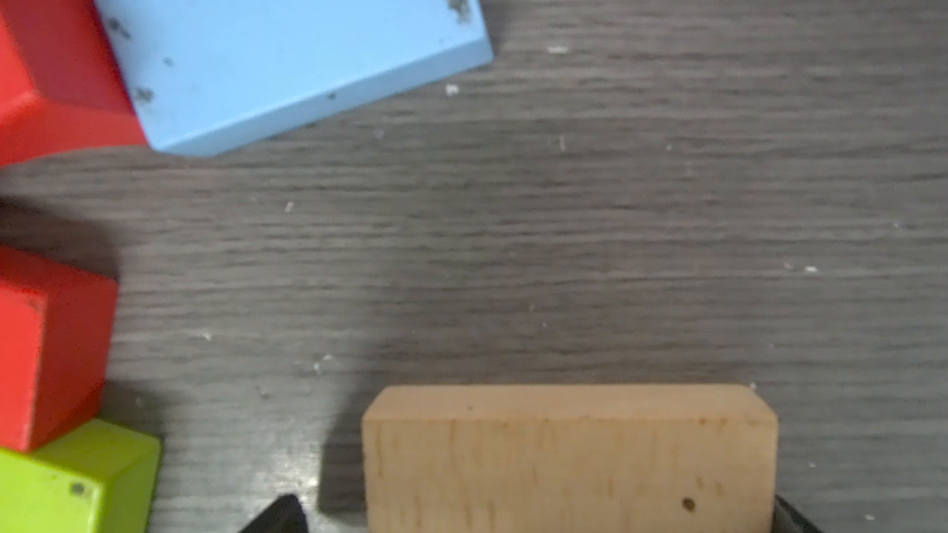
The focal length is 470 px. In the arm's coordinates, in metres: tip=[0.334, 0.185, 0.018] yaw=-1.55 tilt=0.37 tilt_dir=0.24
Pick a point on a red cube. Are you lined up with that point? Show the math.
Red cube: pixel (1, 320)
Spot straight below the gripper: (532, 514)
Gap right in the picture ≈ -0.097 m
Gap up in the picture ≈ 0.038 m
Picture right, in the arm's axes = (cos(yaw), sin(yaw)) = (cos(-1.55), sin(-1.55)) = (0.021, -1.000)
Picture up, in the arm's axes = (-sin(yaw), cos(yaw)) = (1.000, 0.021)
Move = gap right × picture right + gap up × picture up = -0.097 × (0.021, -1.000) + 0.038 × (1.000, 0.021) = (0.036, 0.098) m
Target = tip + move = (0.334, 0.185) + (0.036, 0.098) = (0.370, 0.283) m
Distance to move = √(0.036² + 0.098²) = 0.104 m
Lined up (within 0.02 m)? 0.104 ≥ 0.02, so no
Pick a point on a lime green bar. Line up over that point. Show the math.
Lime green bar: pixel (43, 522)
Spot straight below the gripper: (532, 514)
Gap right in the picture ≈ -0.095 m
Gap up in the picture ≈ 0.000 m
Picture right, in the arm's axes = (cos(yaw), sin(yaw)) = (cos(-1.55), sin(-1.55)) = (0.021, -1.000)
Picture up, in the arm's axes = (-sin(yaw), cos(yaw)) = (1.000, 0.021)
Move = gap right × picture right + gap up × picture up = -0.095 × (0.021, -1.000) + 0.000 × (1.000, 0.021) = (-0.002, 0.095) m
Target = tip + move = (0.334, 0.185) + (-0.002, 0.095) = (0.332, 0.280) m
Distance to move = √((-0.002)² + 0.095²) = 0.095 m
Lined up before the move (within 0.02 m)? 0.095 ≥ 0.02, so no
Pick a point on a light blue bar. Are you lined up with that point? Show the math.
Light blue bar: pixel (302, 8)
Spot straight below the gripper: (532, 514)
Gap right in the picture ≈ -0.036 m
Gap up in the picture ≈ 0.088 m
Picture right, in the arm's axes = (cos(yaw), sin(yaw)) = (cos(-1.55), sin(-1.55)) = (0.021, -1.000)
Picture up, in the arm's axes = (-sin(yaw), cos(yaw)) = (1.000, 0.021)
Move = gap right × picture right + gap up × picture up = -0.036 × (0.021, -1.000) + 0.088 × (1.000, 0.021) = (0.087, 0.038) m
Target = tip + move = (0.334, 0.185) + (0.087, 0.038) = (0.421, 0.223) m
Distance to move = √(0.087² + 0.038²) = 0.095 m
Lined up (within 0.02 m)? 0.095 ≥ 0.02, so no
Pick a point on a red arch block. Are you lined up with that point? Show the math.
Red arch block: pixel (6, 75)
Spot straight below the gripper: (532, 514)
Gap right in the picture ≈ -0.072 m
Gap up in the picture ≈ 0.076 m
Picture right, in the arm's axes = (cos(yaw), sin(yaw)) = (cos(-1.55), sin(-1.55)) = (0.021, -1.000)
Picture up, in the arm's axes = (-sin(yaw), cos(yaw)) = (1.000, 0.021)
Move = gap right × picture right + gap up × picture up = -0.072 × (0.021, -1.000) + 0.076 × (1.000, 0.021) = (0.074, 0.074) m
Target = tip + move = (0.334, 0.185) + (0.074, 0.074) = (0.408, 0.259) m
Distance to move = √(0.074² + 0.074²) = 0.105 m
Lined up (within 0.02 m)? 0.105 ≥ 0.02, so no
